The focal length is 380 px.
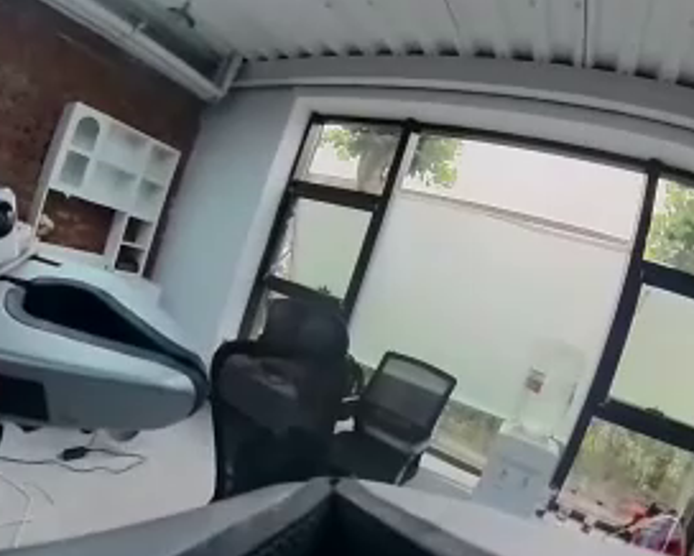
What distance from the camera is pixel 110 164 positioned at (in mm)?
2793

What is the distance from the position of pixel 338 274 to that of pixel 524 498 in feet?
6.737

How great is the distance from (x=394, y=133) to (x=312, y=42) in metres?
0.974

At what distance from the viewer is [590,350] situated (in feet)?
7.088

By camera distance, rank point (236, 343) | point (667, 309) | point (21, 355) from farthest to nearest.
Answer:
point (667, 309), point (236, 343), point (21, 355)

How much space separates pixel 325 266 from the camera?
10.318 feet

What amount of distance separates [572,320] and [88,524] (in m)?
2.849

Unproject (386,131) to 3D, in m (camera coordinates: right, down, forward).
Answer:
(0.326, -1.203, 3.037)

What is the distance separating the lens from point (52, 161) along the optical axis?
2401 mm

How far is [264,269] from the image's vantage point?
3350 millimetres

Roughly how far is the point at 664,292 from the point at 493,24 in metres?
1.886

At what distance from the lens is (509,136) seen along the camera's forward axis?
2563mm

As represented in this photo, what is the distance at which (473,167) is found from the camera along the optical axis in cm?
270.5

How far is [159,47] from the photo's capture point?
8.627 ft

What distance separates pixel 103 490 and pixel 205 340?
5.704 feet

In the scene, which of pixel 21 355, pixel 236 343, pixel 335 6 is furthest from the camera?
pixel 335 6

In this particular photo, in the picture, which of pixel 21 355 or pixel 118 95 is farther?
pixel 118 95

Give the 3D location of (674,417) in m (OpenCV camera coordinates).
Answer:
(1.976, 0.819, 1.827)

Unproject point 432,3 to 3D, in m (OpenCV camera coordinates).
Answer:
(0.501, -1.593, 1.947)

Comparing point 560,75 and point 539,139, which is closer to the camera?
point 560,75

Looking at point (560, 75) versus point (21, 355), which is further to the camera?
point (560, 75)

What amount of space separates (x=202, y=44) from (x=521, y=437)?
3.982 m

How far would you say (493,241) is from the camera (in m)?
2.564
